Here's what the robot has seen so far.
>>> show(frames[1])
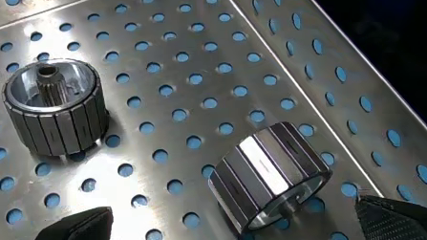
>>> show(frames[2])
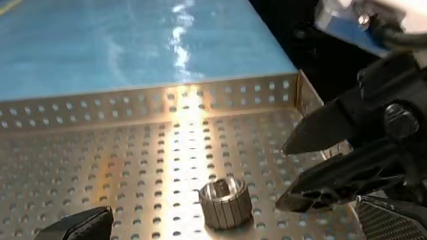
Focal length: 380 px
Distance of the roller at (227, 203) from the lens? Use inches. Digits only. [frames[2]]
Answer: 9.6
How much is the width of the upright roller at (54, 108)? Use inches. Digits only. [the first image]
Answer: 1.4
